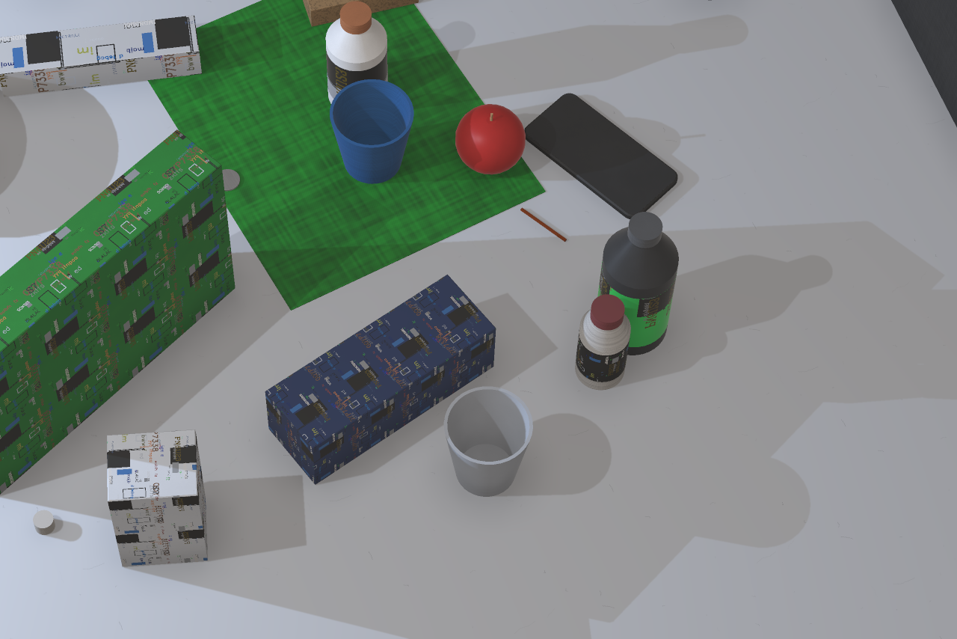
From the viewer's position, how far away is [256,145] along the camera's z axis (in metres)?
2.414

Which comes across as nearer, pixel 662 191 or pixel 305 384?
pixel 305 384

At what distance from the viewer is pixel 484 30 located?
2.496m

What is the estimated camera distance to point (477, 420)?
87.26 inches

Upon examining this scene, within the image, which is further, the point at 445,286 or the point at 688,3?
the point at 688,3

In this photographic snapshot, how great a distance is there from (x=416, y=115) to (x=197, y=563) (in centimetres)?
52.4

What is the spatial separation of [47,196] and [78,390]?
0.842 feet

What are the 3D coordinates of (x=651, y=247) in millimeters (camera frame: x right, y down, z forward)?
(153, -64, 2186)

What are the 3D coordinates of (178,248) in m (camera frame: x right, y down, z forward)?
(-0.265, -0.063, 2.188)

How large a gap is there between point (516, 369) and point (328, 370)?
0.190 m

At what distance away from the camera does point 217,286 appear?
2297 millimetres

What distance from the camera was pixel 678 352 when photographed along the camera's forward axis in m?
2.306

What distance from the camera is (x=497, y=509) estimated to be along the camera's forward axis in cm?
221.7

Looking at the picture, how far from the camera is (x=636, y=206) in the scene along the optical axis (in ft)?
7.807

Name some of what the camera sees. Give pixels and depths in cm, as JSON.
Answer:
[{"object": "cap", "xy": [44, 522], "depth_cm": 218.3}, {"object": "cup", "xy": [487, 438], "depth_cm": 224.0}]

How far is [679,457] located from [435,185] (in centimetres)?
37.0

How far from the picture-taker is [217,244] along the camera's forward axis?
2244mm

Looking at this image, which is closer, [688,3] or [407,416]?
[407,416]
